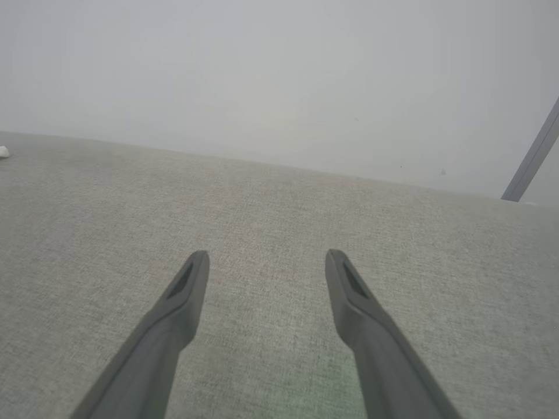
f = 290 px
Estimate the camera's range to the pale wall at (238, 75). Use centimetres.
45.2
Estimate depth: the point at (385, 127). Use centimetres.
47.0
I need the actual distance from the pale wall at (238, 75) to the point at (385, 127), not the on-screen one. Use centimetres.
25.0
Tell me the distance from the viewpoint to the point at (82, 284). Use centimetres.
17.0
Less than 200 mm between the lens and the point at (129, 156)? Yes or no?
No.
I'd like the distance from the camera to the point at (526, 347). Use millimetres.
165
